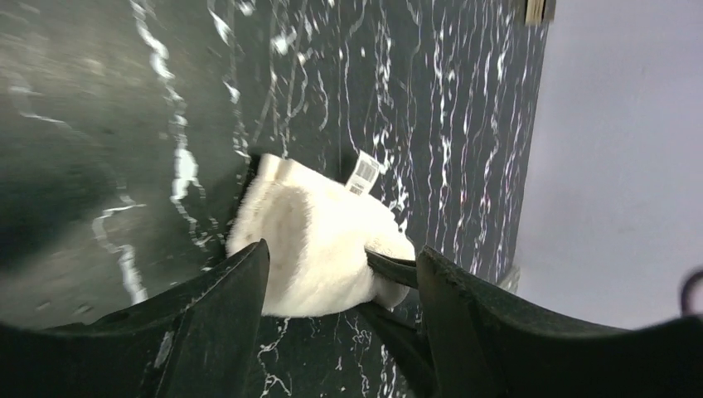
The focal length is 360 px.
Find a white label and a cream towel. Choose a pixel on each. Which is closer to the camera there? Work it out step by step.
White label: pixel (365, 176), depth ~ 30.1 cm
Cream towel: pixel (318, 223), depth ~ 21.4 cm
Comparison: 21.4 < 30.1
Closer: cream towel
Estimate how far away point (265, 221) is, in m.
0.22
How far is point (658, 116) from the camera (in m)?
0.63
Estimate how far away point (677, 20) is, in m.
0.59
